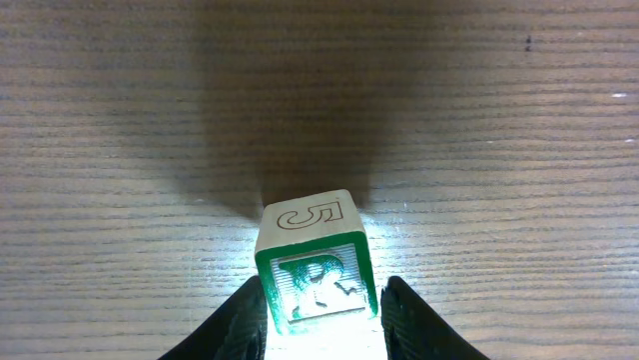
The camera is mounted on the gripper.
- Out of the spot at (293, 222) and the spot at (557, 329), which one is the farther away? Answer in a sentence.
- That's the spot at (557, 329).
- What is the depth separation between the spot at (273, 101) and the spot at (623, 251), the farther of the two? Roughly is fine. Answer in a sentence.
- The spot at (623, 251) is farther by 3 cm.
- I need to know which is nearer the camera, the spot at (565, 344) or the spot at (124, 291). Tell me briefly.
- The spot at (124, 291), it seems.
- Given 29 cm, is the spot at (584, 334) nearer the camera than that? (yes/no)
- Yes
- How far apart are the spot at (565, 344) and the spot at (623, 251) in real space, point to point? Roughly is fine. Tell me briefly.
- About 5 cm apart.
